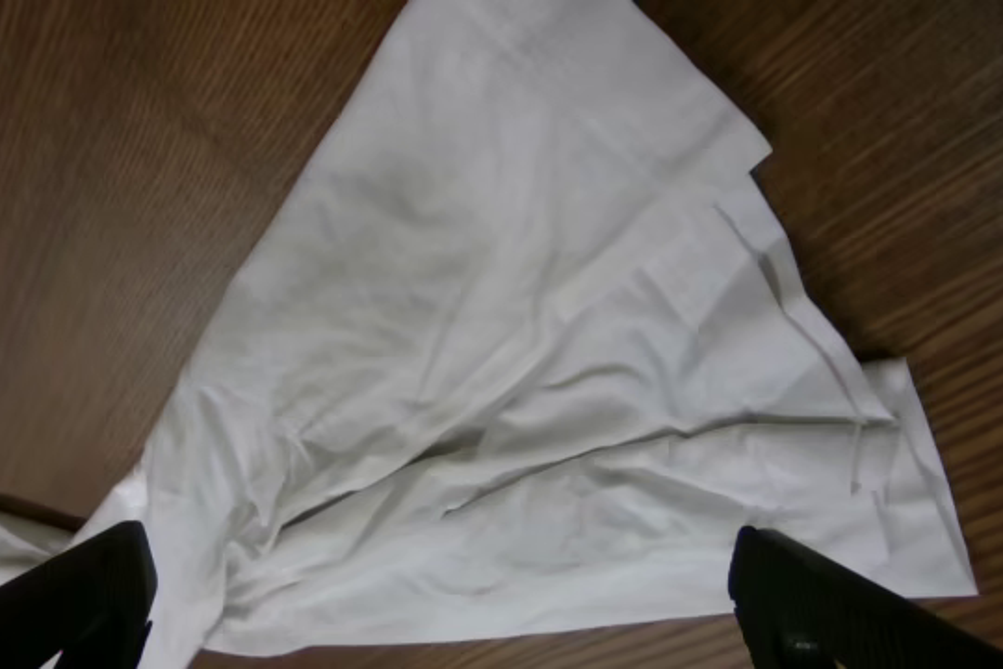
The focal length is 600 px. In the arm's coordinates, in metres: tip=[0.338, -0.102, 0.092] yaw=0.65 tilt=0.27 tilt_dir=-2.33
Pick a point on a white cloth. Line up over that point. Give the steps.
White cloth: pixel (524, 381)
Where the gripper would land: (547, 298)
Gap right in the image: about -0.006 m
Gap up in the image: about -0.031 m
Image right, in the arm's axes = (cos(yaw), sin(yaw)) = (cos(0.65), sin(0.65)) = (0.796, 0.605)
Image up, in the arm's axes = (-sin(yaw), cos(yaw)) = (-0.605, 0.796)
Move = gap right * image right + gap up * image up = -0.006 * (0.796, 0.605) + (-0.031) * (-0.605, 0.796) = (0.014, -0.028) m
New position = tip + move = (0.338, -0.102) + (0.014, -0.028) = (0.352, -0.130) m
Distance to move = sqrt(0.014^2 + (-0.028)^2) = 0.031 m
Lined up before moving (within 0.02 m)? 0.031 >= 0.02, so no
